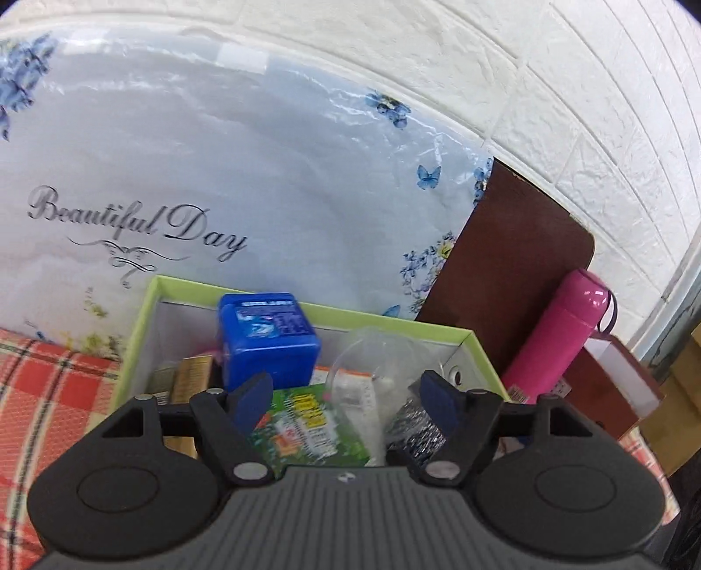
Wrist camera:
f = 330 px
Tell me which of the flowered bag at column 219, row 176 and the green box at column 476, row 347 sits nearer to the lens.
the flowered bag
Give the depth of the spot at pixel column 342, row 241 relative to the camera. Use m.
0.222 m
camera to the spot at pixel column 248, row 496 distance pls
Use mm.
51 mm
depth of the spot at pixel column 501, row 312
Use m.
0.312 m
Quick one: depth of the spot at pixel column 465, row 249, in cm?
25.3 cm
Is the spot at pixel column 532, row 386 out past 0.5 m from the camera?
no
